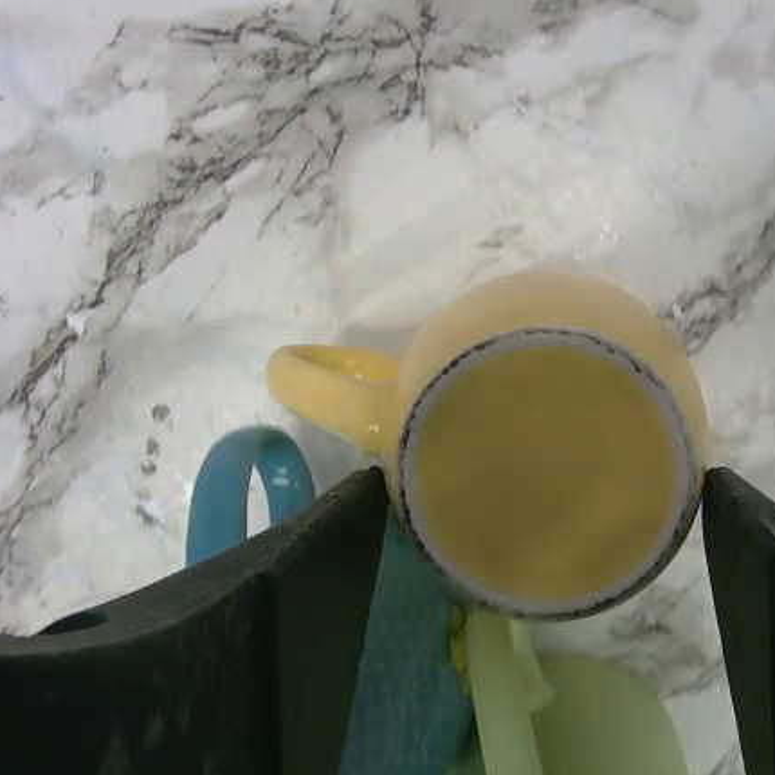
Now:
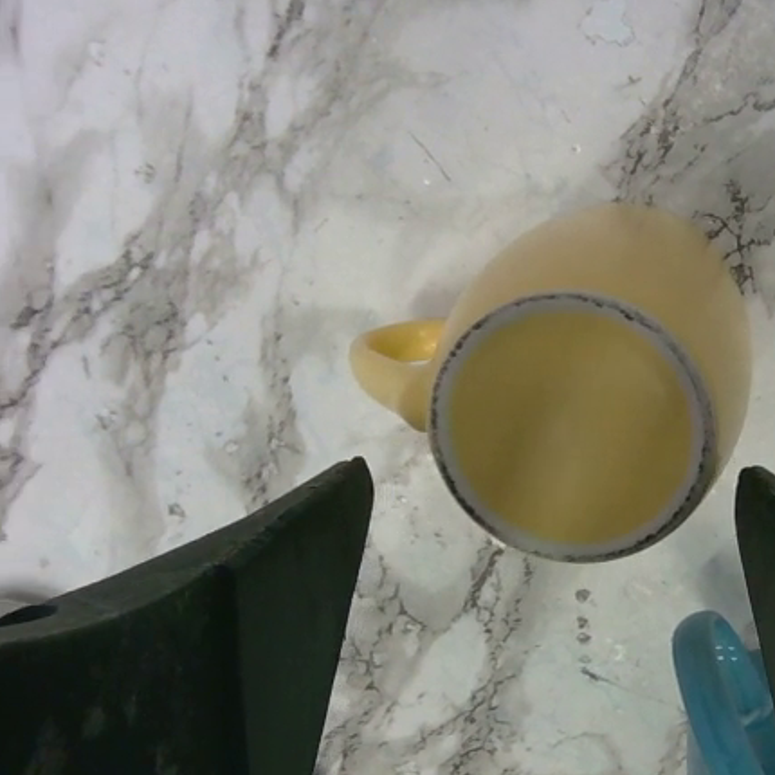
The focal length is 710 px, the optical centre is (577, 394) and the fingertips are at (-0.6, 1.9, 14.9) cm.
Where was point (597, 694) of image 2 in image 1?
[147, 544]
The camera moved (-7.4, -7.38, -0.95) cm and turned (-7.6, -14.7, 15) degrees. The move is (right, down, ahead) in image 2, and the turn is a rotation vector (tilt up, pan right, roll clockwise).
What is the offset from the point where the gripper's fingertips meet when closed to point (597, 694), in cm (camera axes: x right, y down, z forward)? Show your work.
In image 1: (147, 544)
Lens distortion: small
With the camera's turn undone = (147, 544) rotated by (7.6, 14.7, -15) degrees = (406, 509)
Parallax in x = 406 - 597 = -191 px
Pixels from centre = 406 - 577 = -171 px
Depth = (focal length * move right - pixels from centre * move ahead) / parallax = (710 * (-7.4) - (-171) * (-0.95)) / (-191) = (-5254 - 162.45) / (-191) = -5416.45 / (-191) = 28.4 cm
Right of the camera = (x - centre x) * depth / focal length = (597 - 577) * 28.4 / 710 = 0.8 cm
Down from the camera = (y - centre y) * depth / focal length = (694 - 394) * 28.4 / 710 = 12.0 cm
Offset = (right, down, depth) - fingertips = (0.8, 12.0, 28.4) - (-0.6, 1.9, 14.9) = (1.4, 10.1, 13.5) cm
Between the fingers? no
